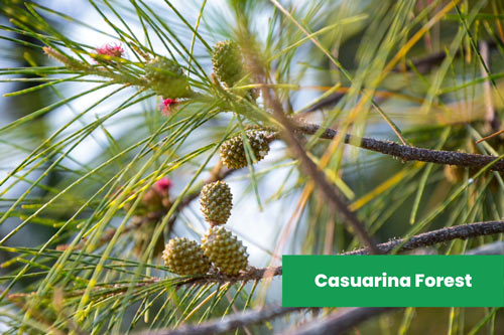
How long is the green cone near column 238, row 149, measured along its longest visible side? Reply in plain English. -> I'd put the green cone near column 238, row 149 at 0.017 meters.
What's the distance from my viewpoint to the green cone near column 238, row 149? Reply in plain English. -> I'd estimate 0.253 meters.
